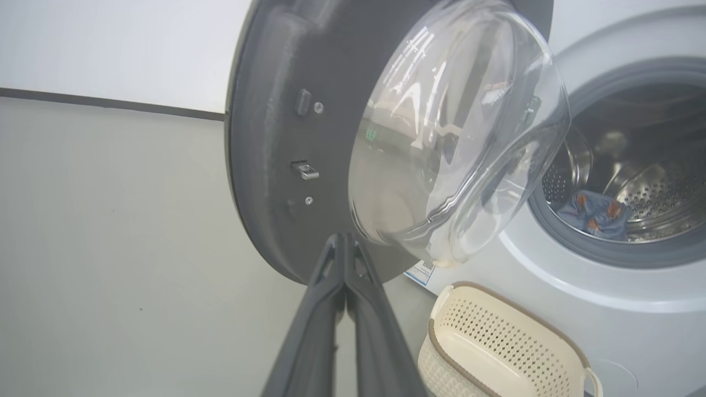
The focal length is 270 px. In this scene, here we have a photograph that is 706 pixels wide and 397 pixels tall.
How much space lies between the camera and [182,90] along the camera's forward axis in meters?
1.327

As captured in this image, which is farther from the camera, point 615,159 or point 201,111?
point 201,111

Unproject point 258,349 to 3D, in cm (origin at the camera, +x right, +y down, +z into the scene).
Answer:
(-18.4, 30.9, 52.0)

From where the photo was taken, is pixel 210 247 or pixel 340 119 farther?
pixel 210 247

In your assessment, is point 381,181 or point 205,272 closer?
point 381,181

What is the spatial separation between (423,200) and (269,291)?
1.773 ft

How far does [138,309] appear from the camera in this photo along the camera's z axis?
0.541 metres

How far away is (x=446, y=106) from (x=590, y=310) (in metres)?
0.549

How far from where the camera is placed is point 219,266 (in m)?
0.674

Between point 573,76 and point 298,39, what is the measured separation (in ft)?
1.509

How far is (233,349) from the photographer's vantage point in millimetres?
512

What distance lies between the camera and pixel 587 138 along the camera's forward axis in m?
0.661

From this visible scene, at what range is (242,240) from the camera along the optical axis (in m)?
0.767

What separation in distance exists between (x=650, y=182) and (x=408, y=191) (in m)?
0.762

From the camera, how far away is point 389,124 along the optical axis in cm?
19.8

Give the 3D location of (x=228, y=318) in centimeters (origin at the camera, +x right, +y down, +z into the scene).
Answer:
(-26.4, 26.8, 56.4)

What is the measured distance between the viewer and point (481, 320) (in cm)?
59.6
